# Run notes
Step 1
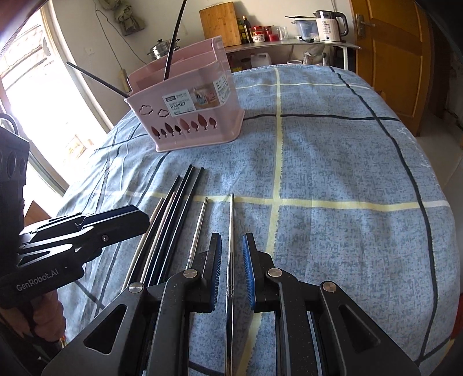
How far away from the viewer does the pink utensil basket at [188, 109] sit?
Roughly 20.8 centimetres.
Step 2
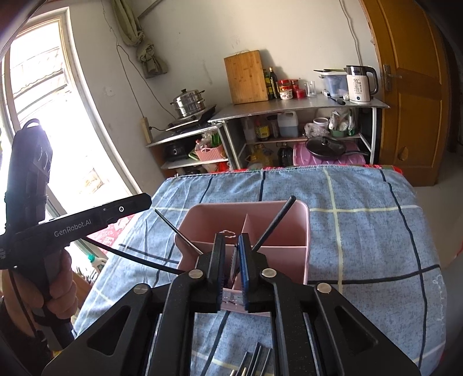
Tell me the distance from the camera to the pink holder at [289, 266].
17.7 centimetres from the camera.
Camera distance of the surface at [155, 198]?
56.6 centimetres.
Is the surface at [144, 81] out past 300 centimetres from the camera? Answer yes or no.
No.
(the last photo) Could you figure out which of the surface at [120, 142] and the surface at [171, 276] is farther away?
The surface at [120, 142], I'd say.
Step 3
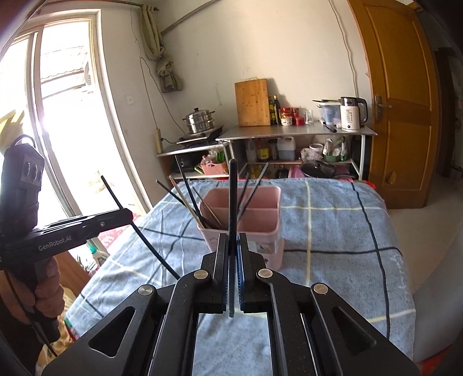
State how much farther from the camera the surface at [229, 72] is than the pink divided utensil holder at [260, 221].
Depth difference is 109.2 centimetres.
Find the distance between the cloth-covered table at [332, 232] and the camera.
Estimated at 36.0 centimetres.
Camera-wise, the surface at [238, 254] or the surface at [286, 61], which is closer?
The surface at [238, 254] is nearer.
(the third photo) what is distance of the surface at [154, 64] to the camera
Close to 134.0 centimetres.
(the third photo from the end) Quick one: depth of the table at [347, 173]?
Roughly 15.1 centimetres.
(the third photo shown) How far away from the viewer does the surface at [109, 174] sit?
I'd estimate 307.2 centimetres.
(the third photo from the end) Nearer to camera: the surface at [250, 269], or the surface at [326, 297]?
The surface at [326, 297].
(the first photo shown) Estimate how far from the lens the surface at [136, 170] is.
It's 25.7 centimetres away.
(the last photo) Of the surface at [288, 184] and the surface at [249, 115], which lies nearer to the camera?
The surface at [288, 184] is closer.
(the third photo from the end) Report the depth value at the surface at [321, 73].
Maybe 33.2 centimetres.
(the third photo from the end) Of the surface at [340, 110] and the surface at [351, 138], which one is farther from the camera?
The surface at [340, 110] is the farther one.
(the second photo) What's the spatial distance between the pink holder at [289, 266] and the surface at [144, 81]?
Close to 177.4 centimetres.
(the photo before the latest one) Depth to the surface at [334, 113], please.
It's about 102.1 centimetres away.
